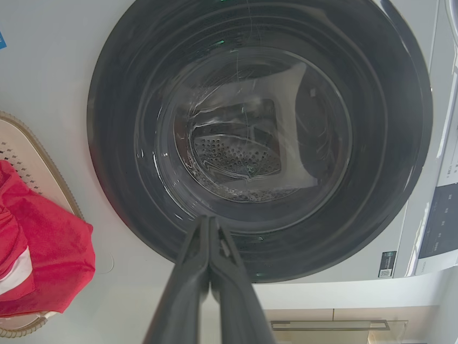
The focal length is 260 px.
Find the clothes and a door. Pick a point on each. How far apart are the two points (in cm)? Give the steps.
Clothes: at (21, 248), depth ~ 37.6 cm
Door: at (118, 150), depth ~ 35.2 cm
Gap in the image plane ~ 20.2 cm
Depth gap = 37.6 - 35.2 = 2.4 cm
Total distance = sqrt(gap in the image plane**2 + depth gap**2) = sqrt(20.2**2 + 2.4**2) = 20.3 cm
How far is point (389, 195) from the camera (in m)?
0.332
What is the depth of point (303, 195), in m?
0.404
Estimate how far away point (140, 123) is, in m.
0.357
